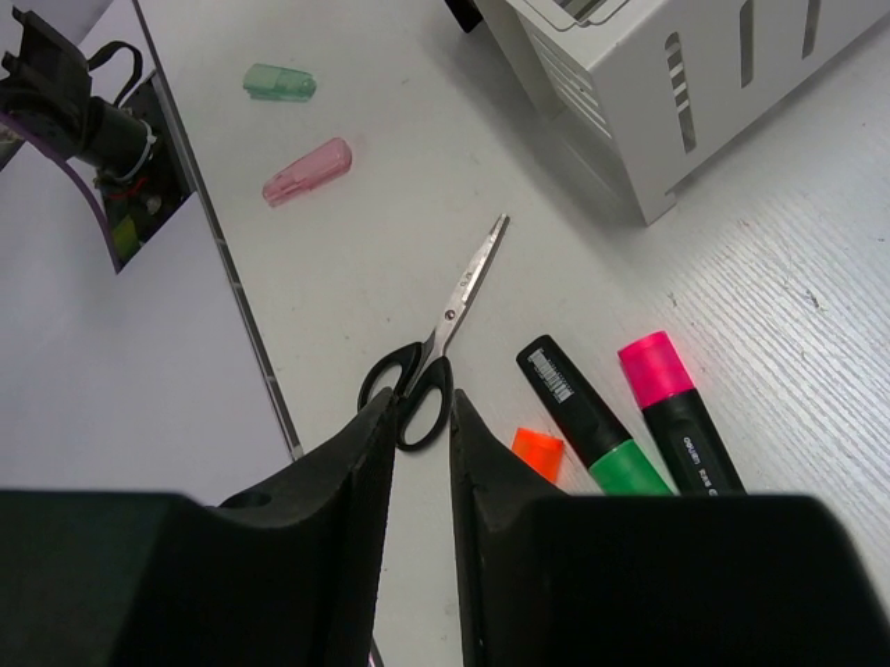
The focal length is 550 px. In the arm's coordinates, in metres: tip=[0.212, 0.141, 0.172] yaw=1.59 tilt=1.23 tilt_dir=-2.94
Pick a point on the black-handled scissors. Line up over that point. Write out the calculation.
Black-handled scissors: pixel (433, 355)
Going straight down, the gripper lands at: (573, 452)
Error right in the image ≈ -0.086 m
Error up in the image ≈ 0.064 m
Image right, in the arm's axes = (cos(yaw), sin(yaw)) = (cos(1.59), sin(1.59)) = (-0.019, 1.000)
Image up, in the arm's axes = (-sin(yaw), cos(yaw)) = (-1.000, -0.019)
Move = error right × image right + error up × image up = -0.086 × (-0.019, 1.000) + 0.064 × (-1.000, -0.019) = (-0.062, -0.087) m
Target = tip + move = (0.212, 0.141) + (-0.062, -0.087) = (0.150, 0.054) m
Distance to move = √((-0.062)² + (-0.087)²) = 0.107 m
Already lined up (within 0.02 m)? 0.107 ≥ 0.02, so no
